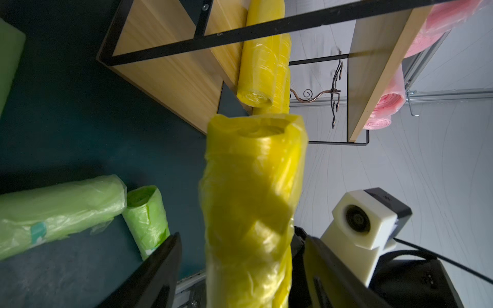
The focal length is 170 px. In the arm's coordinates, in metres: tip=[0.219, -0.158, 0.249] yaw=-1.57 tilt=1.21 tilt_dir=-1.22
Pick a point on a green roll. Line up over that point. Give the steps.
Green roll: at (43, 214)
Spot straight below the gripper: (52, 192)
Gap right in the picture ≈ -0.010 m
Gap up in the picture ≈ -0.015 m
Picture right, in the arm's axes = (cos(yaw), sin(yaw)) = (cos(-1.57), sin(-1.57)) = (0.001, -1.000)
Picture up, in the arm's axes = (-sin(yaw), cos(yaw)) = (1.000, 0.001)
Move = gap right * picture right + gap up * picture up = -0.010 * (0.001, -1.000) + (-0.015) * (1.000, 0.001) = (-0.015, 0.010) m
Target = tip + move = (0.219, -0.158) + (-0.015, 0.010) = (0.204, -0.148) m
Distance to move = sqrt((-0.015)^2 + 0.010^2) = 0.018 m
Lined up to begin with (within 0.02 m)? 0.018 < 0.02, so yes
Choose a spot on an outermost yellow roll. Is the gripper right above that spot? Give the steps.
Outermost yellow roll: at (255, 92)
Spot straight below the gripper: (52, 192)
Gap right in the picture ≈ 0.128 m
Gap up in the picture ≈ 0.099 m
Picture right, in the arm's axes = (cos(yaw), sin(yaw)) = (cos(-1.57), sin(-1.57)) = (0.001, -1.000)
Picture up, in the arm's axes = (-sin(yaw), cos(yaw)) = (1.000, 0.001)
Move = gap right * picture right + gap up * picture up = 0.128 * (0.001, -1.000) + 0.099 * (1.000, 0.001) = (0.099, -0.128) m
Target = tip + move = (0.219, -0.158) + (0.099, -0.128) = (0.318, -0.286) m
Distance to move = sqrt(0.099^2 + (-0.128)^2) = 0.162 m
Lined up (within 0.02 m)? 0.162 >= 0.02, so no
